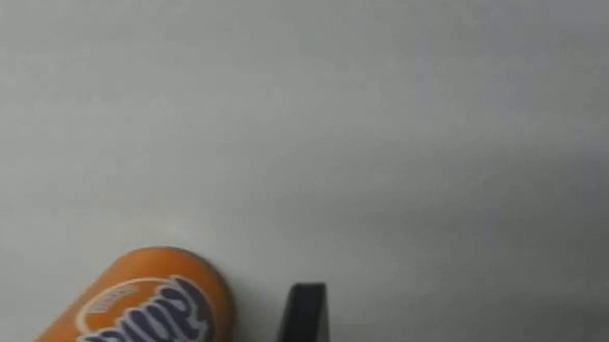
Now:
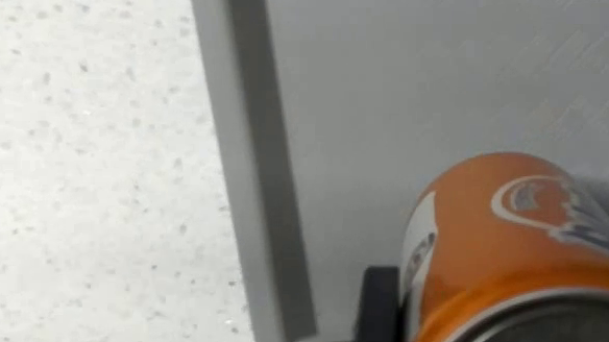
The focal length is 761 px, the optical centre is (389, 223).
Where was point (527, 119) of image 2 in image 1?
[136, 251]
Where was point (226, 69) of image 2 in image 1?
out of view
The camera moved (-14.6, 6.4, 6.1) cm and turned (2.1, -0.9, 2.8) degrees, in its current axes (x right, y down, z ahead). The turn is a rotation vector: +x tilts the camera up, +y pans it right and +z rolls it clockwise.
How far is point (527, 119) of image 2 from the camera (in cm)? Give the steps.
Same point in image 1: (136, 251)
Lens distortion: small
With the camera's turn undone = (136, 251) rotated by (-2.1, 0.9, -2.8) degrees = (151, 291)
Shift in x = 151 - 527 = -376 px
Pixels from centre = 151 - 389 = -238 px
Depth = (focal length * move right - pixels from centre * move ahead) / shift = (761 * (-14.6) - (-238) * 6.1) / (-376) = (-11110.6 - (-1451.8)) / (-376) = -9658.8 / (-376) = 25.7 cm
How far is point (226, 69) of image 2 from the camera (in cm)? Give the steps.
Same point in image 1: out of view, so can't triangulate
Estimated depth ≈ 24.4 cm
